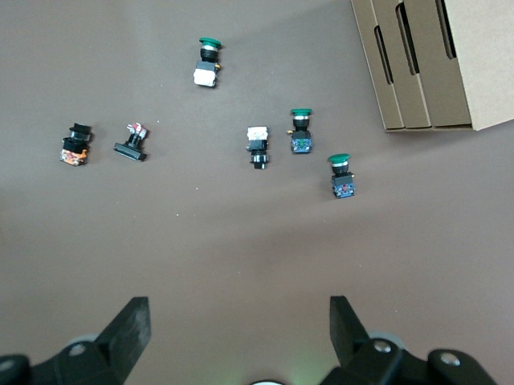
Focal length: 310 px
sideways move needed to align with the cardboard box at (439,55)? The arm's lateral step to align the jaws with the cardboard box at (439,55) is 21.4 cm right.
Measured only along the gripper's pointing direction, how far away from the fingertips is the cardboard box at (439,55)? In the gripper's forward direction, the gap from the tips to the cardboard box at (439,55) measures 20.0 cm.
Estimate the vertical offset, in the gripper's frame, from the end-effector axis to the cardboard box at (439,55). To bring the jaws onto the cardboard box at (439,55) vertically in the wrist view, the gripper should travel 19.1 cm up.
